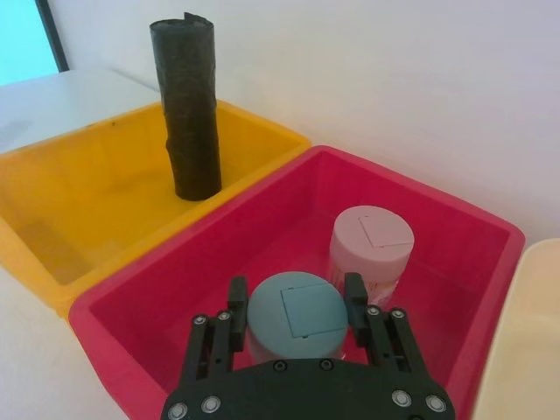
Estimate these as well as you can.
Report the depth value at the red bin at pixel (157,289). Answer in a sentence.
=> Measured from the camera, the red bin at pixel (157,289) is 21.3 cm away.
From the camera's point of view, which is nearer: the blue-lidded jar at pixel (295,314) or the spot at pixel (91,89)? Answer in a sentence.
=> From the camera's viewpoint, the closer of the blue-lidded jar at pixel (295,314) and the spot at pixel (91,89) is the blue-lidded jar at pixel (295,314).
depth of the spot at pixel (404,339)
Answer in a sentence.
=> From where the picture was taken, the spot at pixel (404,339) is about 13.4 cm away.
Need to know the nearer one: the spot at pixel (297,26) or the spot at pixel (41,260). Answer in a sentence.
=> Between the spot at pixel (297,26) and the spot at pixel (41,260), the lens is nearest to the spot at pixel (41,260).
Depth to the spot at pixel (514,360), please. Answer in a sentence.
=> The depth of the spot at pixel (514,360) is 23.7 cm.
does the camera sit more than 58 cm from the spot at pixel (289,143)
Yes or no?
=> No
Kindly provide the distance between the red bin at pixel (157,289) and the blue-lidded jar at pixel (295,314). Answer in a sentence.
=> The estimated distance from the blue-lidded jar at pixel (295,314) to the red bin at pixel (157,289) is 9.6 cm.
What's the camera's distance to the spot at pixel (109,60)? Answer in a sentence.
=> Looking through the camera, the spot at pixel (109,60) is about 61.0 cm away.
